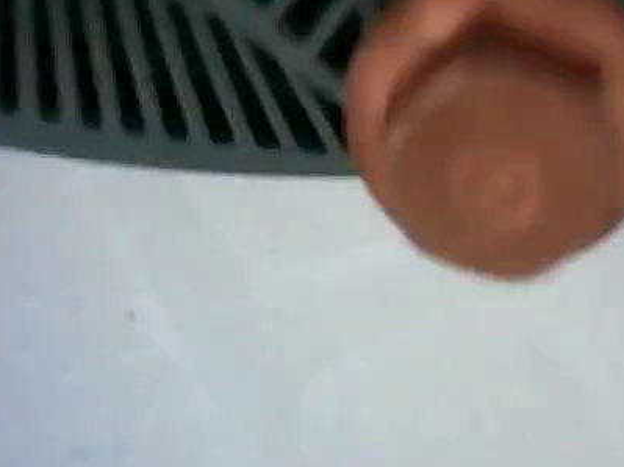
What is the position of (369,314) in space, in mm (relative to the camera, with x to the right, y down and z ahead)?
(17, 23, 201)

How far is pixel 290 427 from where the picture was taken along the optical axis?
0.195m

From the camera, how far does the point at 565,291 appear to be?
0.204m

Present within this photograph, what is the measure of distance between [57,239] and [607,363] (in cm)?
16.1

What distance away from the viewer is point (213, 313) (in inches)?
7.87

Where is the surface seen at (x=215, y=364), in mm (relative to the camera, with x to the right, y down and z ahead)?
(-27, 37, 197)

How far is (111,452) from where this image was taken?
193mm

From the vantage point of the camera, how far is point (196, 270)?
0.202 meters

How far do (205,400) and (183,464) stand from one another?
18 mm

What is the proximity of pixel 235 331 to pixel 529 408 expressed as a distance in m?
0.087

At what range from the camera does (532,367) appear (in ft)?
0.658

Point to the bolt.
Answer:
(505, 117)

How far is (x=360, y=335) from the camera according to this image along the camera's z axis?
200mm

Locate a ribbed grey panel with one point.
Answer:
(71, 57)

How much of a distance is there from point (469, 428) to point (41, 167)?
14.3 cm

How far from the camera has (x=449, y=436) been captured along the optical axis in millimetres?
196
